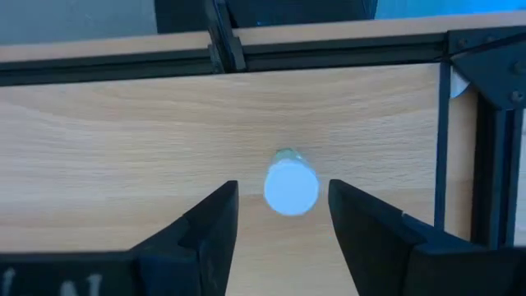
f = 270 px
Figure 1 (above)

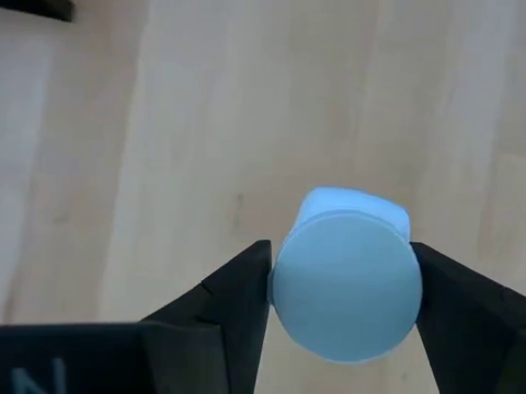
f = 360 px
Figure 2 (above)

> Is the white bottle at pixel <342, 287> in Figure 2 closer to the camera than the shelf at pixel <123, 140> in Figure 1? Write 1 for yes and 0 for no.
1
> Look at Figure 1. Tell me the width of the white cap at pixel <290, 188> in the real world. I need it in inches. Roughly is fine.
1 in
